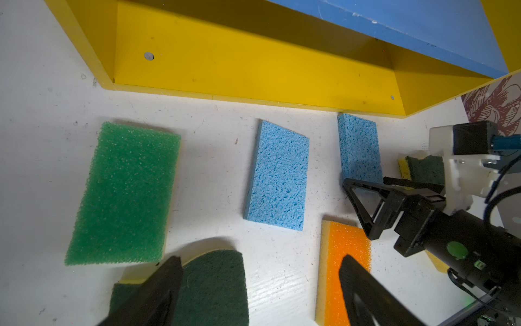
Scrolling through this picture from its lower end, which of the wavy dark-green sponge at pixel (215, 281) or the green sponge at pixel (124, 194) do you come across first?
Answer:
the wavy dark-green sponge
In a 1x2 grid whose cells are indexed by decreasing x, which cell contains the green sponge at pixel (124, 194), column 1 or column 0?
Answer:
column 1
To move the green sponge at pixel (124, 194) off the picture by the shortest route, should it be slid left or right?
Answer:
left
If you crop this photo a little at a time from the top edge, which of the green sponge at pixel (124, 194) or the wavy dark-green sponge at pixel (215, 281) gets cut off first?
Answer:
the green sponge
